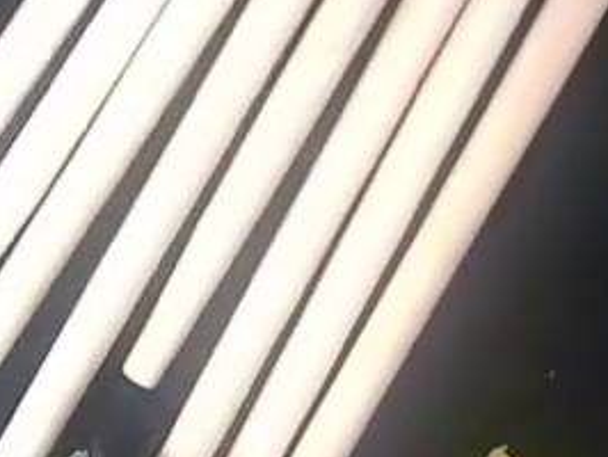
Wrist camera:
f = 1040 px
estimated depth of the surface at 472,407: 13 cm
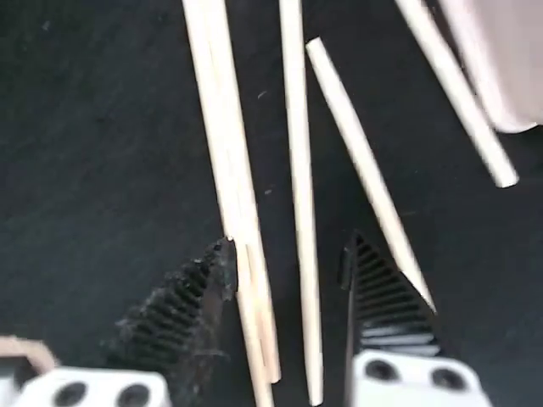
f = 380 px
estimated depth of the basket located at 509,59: 13 cm
